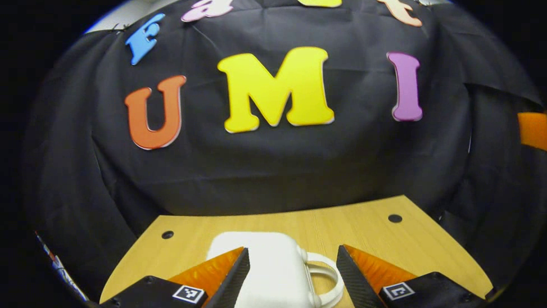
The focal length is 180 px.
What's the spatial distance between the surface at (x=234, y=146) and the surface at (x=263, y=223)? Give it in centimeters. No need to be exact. 31
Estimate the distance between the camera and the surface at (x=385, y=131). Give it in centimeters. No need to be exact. 51
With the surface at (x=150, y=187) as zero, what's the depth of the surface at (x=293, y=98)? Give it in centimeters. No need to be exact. -13
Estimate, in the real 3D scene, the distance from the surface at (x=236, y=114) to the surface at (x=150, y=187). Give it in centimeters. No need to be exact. 52
